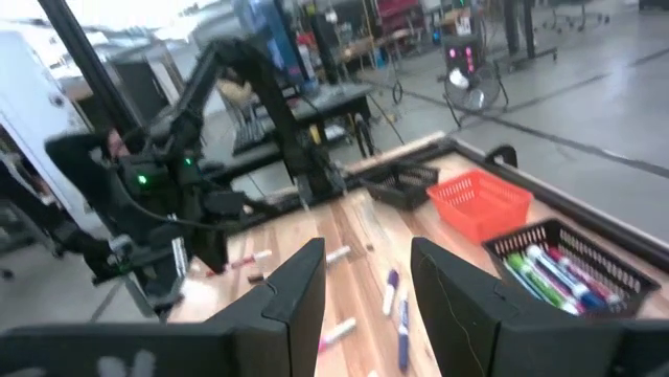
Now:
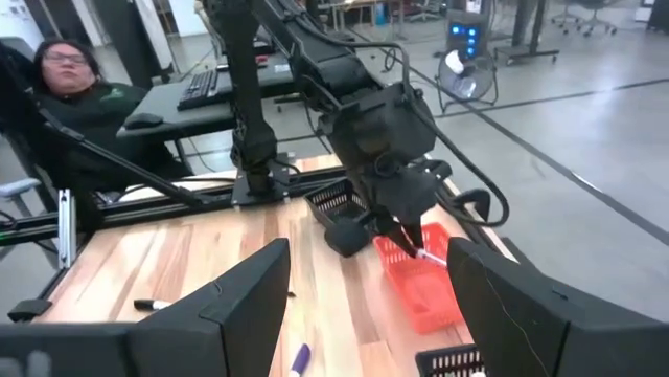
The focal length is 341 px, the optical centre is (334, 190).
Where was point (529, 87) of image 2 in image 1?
[537, 86]
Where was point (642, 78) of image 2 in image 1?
[648, 52]
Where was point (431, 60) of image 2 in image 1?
[436, 84]
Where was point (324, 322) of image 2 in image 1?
[402, 256]
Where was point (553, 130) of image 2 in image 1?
[571, 117]
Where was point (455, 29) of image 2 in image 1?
[452, 52]
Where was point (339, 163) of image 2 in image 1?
[380, 161]
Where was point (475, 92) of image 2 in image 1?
[485, 101]
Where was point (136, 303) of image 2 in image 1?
[250, 279]
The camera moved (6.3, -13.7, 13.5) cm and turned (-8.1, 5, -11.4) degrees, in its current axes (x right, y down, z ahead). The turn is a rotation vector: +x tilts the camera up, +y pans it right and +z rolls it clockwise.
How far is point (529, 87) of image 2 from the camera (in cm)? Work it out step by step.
Same point in image 1: (537, 86)
Lens distortion: small
Corrected for the turn = (537, 86) rotated by (8.1, -5, 11.4) degrees = (528, 78)
Parallax in y = 78 - 87 = -9 px, too small to triangulate
Estimated depth ≈ 359.9 cm
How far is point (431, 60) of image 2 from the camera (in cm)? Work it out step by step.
Same point in image 1: (436, 84)
Lens distortion: small
Corrected for the turn = (436, 84) rotated by (8.1, -5, 11.4) degrees = (433, 53)
Parallax in y = 53 - 60 = -7 px, too small to triangulate
Estimated depth ≈ 446.3 cm
